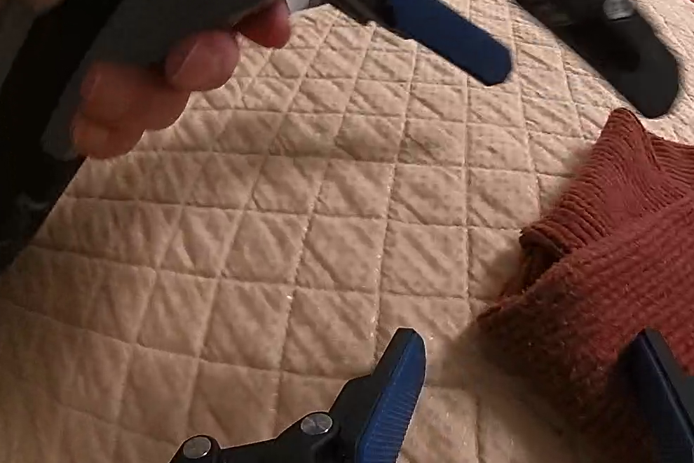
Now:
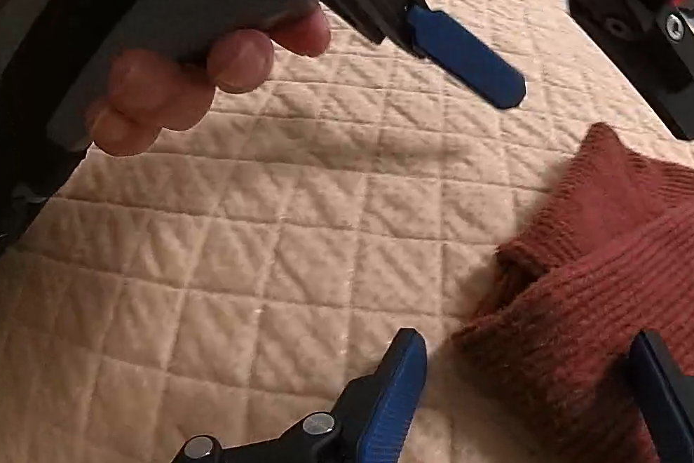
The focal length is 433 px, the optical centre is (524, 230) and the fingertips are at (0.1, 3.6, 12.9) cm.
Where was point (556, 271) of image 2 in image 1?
[578, 251]
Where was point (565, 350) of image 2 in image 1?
[588, 328]
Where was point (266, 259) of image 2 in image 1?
[297, 249]
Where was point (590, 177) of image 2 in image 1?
[612, 161]
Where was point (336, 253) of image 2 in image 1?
[364, 241]
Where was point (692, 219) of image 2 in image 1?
out of view
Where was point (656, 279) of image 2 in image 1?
[678, 259]
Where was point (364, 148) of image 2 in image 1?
[390, 140]
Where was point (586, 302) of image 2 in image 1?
[607, 281]
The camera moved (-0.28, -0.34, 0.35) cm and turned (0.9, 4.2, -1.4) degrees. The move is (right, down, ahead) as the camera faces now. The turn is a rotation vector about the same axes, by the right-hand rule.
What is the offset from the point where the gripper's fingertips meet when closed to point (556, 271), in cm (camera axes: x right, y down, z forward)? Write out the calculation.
Match in image 1: (578, 251)
Lens distortion: small
Without the rotation = (578, 251) rotated by (-0.9, -4.2, 1.4) degrees = (545, 259)
Disparity in y = 259 - 271 = -12 px
Pixels from centre = 259 - 230 = 29 px
Depth = (focal length · move down - pixels from centre · move ahead) / disparity = (433 · (-0.34) - 29 · 0.35) / (-12) = (-147.22 - 10.15) / (-12) = -157.37 / (-12) = 13.1 cm
Right of the camera = (x - centre x) · depth / focal length = (556 - 524) · 13.1 / 433 = 1.0 cm
Down from the camera = (y - centre y) · depth / focal length = (271 - 230) · 13.1 / 433 = 1.2 cm
From the fingertips = (right, down, depth) - fingertips = (1.0, 1.2, 13.1) - (0.1, 3.6, 12.9) = (0.9, -2.4, 0.2) cm
Would the fingertips close on that exact spot? no
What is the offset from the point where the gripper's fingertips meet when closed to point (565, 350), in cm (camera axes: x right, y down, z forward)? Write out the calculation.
Match in image 1: (588, 328)
Lens distortion: too large to triangulate
Depth by eye ≈ 11.5 cm
Right of the camera = (x - centre x) · depth / focal length = (565 - 524) · 11.5 / 433 = 1.1 cm
Down from the camera = (y - centre y) · depth / focal length = (350 - 230) · 11.5 / 433 = 3.2 cm
From the fingertips = (right, down, depth) - fingertips = (1.1, 3.2, 11.5) - (0.1, 3.6, 12.9) = (1.0, -0.4, -1.4) cm
Would the fingertips close on that exact spot? yes
